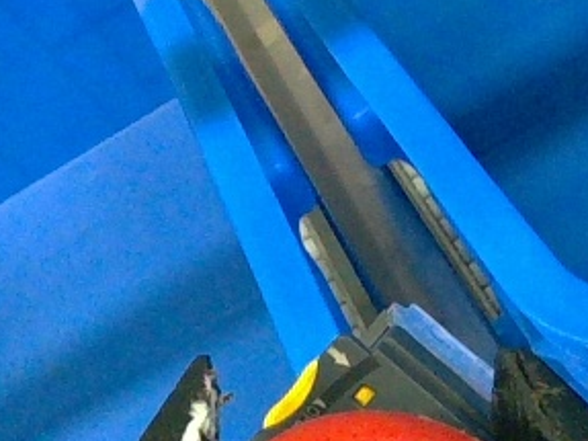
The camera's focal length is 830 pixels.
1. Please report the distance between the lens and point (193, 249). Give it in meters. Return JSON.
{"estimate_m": 0.443}
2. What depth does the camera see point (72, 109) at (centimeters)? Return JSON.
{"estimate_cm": 47.1}
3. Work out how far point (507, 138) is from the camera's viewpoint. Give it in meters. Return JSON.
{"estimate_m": 0.409}
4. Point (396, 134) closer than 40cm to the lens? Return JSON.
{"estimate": true}
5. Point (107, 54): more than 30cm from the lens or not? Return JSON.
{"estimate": true}
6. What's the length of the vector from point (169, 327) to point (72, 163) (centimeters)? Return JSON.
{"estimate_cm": 13.4}
